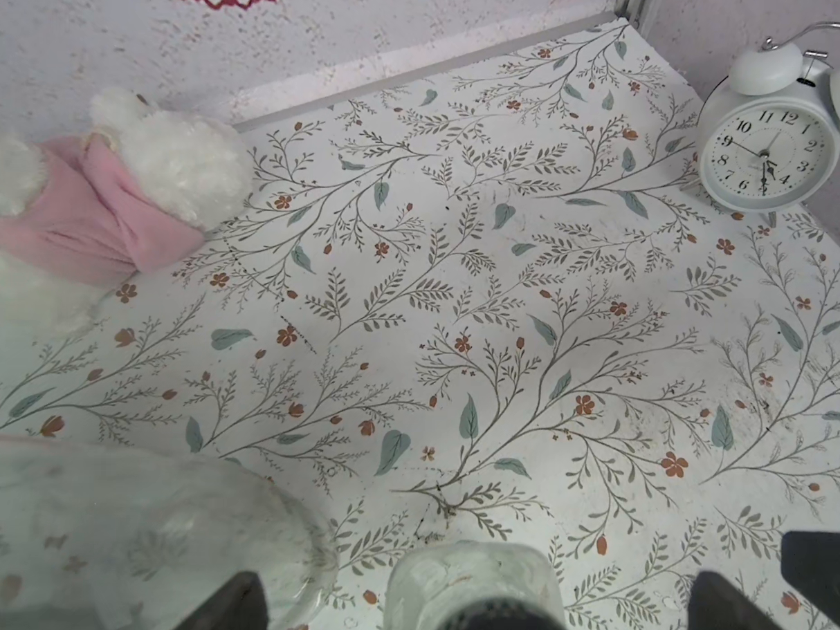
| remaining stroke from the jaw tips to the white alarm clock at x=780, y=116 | 33.8 centimeters |
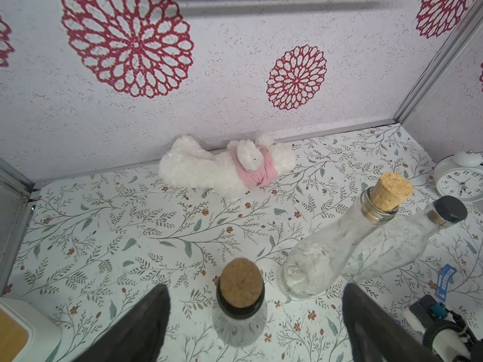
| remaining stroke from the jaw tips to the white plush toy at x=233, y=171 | 33.6 centimeters |
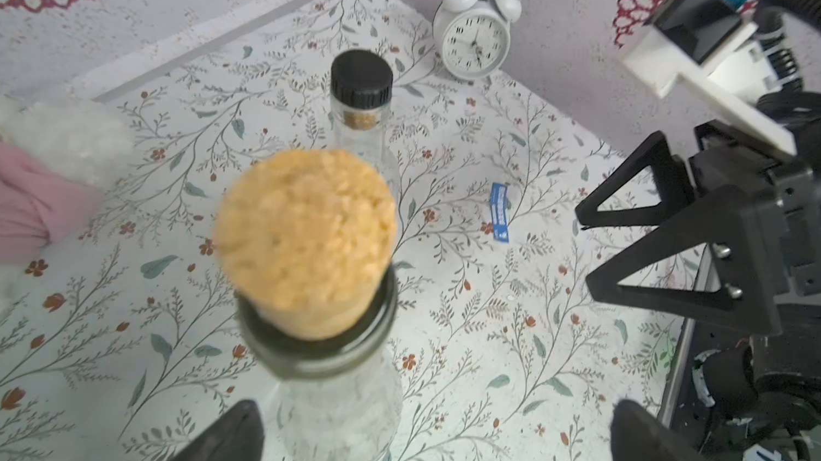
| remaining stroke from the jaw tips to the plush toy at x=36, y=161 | 21.2 centimeters |
